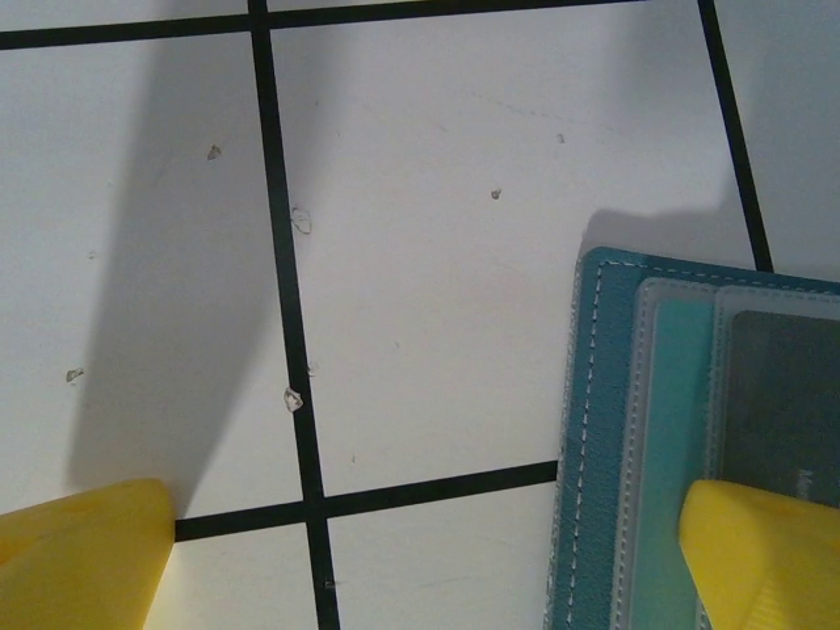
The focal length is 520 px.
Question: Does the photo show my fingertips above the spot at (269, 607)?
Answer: Yes

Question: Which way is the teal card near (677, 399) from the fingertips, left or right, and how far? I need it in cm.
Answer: right by 4.9

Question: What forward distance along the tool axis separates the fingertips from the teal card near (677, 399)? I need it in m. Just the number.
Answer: 0.014

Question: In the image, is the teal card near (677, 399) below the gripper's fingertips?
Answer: No

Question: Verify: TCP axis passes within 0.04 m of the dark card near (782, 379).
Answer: No

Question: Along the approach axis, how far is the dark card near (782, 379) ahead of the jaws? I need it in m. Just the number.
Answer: 0.017

